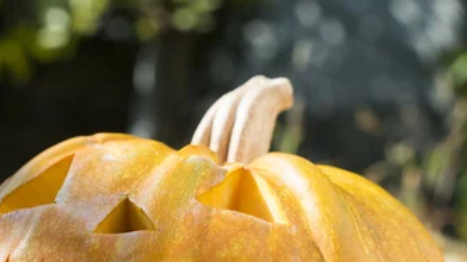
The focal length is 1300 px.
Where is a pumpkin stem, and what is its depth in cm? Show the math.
Pixel: (244, 119)
Opposite edges: (212, 149), (288, 80)
Apparent span = √((288 − 212)² + (149 − 80)²) = 103 px
Physical span ≈ 6.3 cm
Distance from the camera = focal length × physical span ÷ apparent span = 1300 × 6.3 ÷ 103 = 79.5 cm
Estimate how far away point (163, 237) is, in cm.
68.8
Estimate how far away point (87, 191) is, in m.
0.719
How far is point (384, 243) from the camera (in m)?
0.732
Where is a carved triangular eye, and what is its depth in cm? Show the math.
Pixel: (244, 196)
Opposite edges: (209, 188), (281, 206)
Apparent span = √((281 − 209)² + (206 − 188)²) = 74 px
Physical span ≈ 4.2 cm
Distance from the camera = focal length × physical span ÷ apparent span = 1300 × 4.2 ÷ 74 = 73.8 cm
